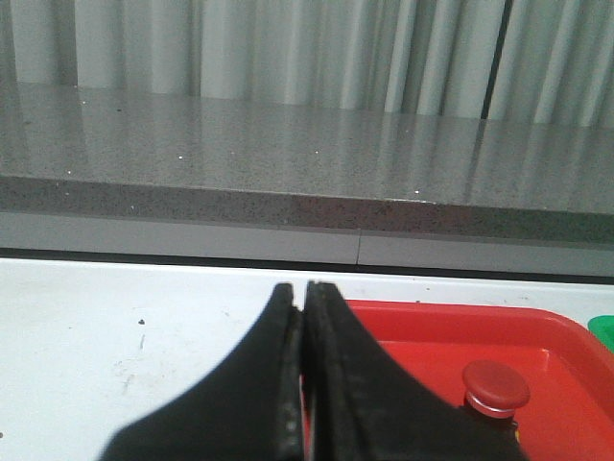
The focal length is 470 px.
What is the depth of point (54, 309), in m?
0.445
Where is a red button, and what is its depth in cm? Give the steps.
Pixel: (497, 389)
Edges: (467, 389), (529, 389)
Size in pixels = 529 - 467 = 62 px
Actual size ≈ 3.6 cm
Depth = focal length · actual size / size in pixels = 470 · 3.6 / 62 = 27.3 cm
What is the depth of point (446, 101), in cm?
106.4
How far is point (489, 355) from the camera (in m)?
0.428
